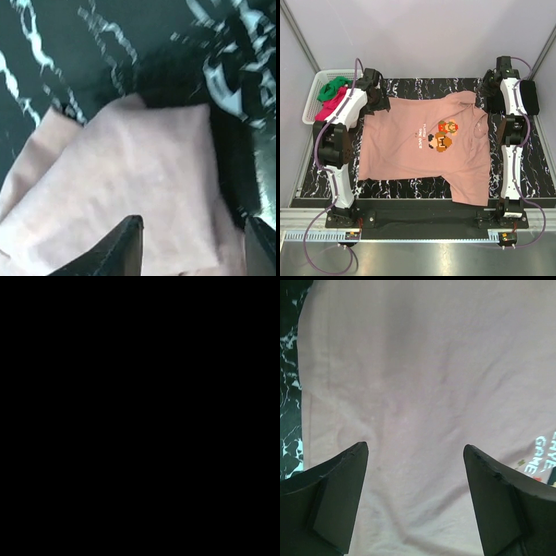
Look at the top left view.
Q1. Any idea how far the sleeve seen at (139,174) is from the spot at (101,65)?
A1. 7.0 cm

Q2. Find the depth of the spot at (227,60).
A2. Close to 19.5 cm.

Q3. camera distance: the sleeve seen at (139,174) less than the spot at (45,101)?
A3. Yes.

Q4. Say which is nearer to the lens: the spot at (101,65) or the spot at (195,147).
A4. The spot at (195,147), I think.

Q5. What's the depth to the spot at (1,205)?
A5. Around 27.1 cm.

